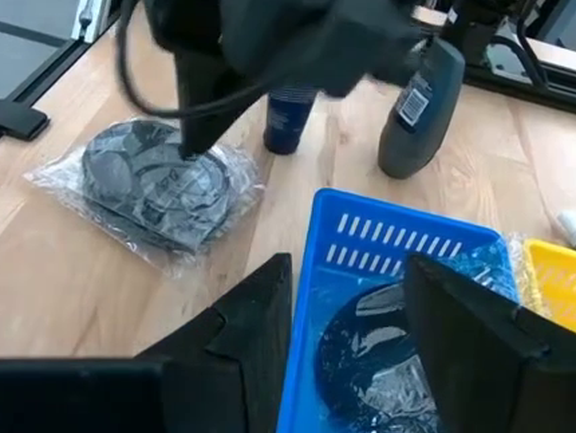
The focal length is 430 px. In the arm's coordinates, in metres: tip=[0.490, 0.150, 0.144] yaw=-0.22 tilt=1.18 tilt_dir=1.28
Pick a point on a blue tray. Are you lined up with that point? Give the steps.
Blue tray: at (366, 231)
Going straight down, the gripper lands: below the image
Error right in the image ≈ 0.044 m
Error up in the image ≈ 0.105 m
Image right, in the arm's axes = (cos(yaw), sin(yaw)) = (cos(-0.22), sin(-0.22)) = (0.976, -0.218)
Image up, in the arm's axes = (-sin(yaw), cos(yaw)) = (0.218, 0.976)
Move = error right × image right + error up × image up = 0.044 × (0.976, -0.218) + 0.105 × (0.218, 0.976) = (0.066, 0.093) m
Goal = tip + move = (0.490, 0.150) + (0.066, 0.093) = (0.556, 0.243) m
Distance to move = √(0.066² + 0.093²) = 0.114 m
Lined up (within 0.02 m)? 0.114 ≥ 0.02, so no
